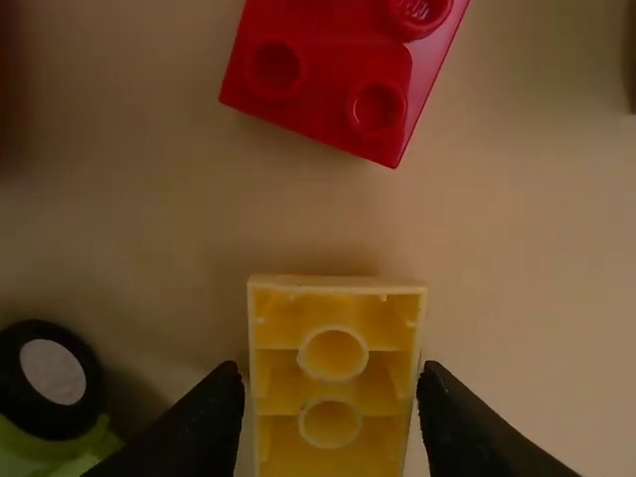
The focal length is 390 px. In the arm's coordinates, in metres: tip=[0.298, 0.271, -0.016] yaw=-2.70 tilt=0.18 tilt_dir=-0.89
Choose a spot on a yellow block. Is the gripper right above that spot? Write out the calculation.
Yellow block: pixel (333, 382)
Going straight down, the gripper lands at: (328, 383)
Offset right in the picture ≈ 0.002 m
Offset up in the picture ≈ 0.008 m
Picture right, in the arm's axes = (cos(yaw), sin(yaw)) = (cos(-2.70), sin(-2.70)) = (-0.904, -0.427)
Picture up, in the arm's axes = (-sin(yaw), cos(yaw)) = (0.427, -0.904)
Move = offset right × picture right + offset up × picture up = 0.002 × (-0.904, -0.427) + 0.008 × (0.427, -0.904) = (0.002, -0.008) m
New position = tip + move = (0.298, 0.271) + (0.002, -0.008) = (0.300, 0.263) m
Length of the move = √(0.002² + (-0.008)²) = 0.008 m
Lined up (within 0.02 m)? 0.008 < 0.02, so yes
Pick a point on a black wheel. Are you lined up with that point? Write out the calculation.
Black wheel: pixel (55, 378)
Going straight down, the gripper lands at: (328, 383)
Offset right in the picture ≈ -0.057 m
Offset up in the picture ≈ 0.009 m
Picture right, in the arm's axes = (cos(yaw), sin(yaw)) = (cos(-2.70), sin(-2.70)) = (-0.904, -0.427)
Picture up, in the arm's axes = (-sin(yaw), cos(yaw)) = (0.427, -0.904)
Move = offset right × picture right + offset up × picture up = -0.057 × (-0.904, -0.427) + 0.009 × (0.427, -0.904) = (0.055, 0.016) m
New position = tip + move = (0.298, 0.271) + (0.055, 0.016) = (0.353, 0.287) m
Length of the move = √(0.055² + 0.016²) = 0.057 m
Lined up (within 0.02 m)? 0.057 ≥ 0.02, so no
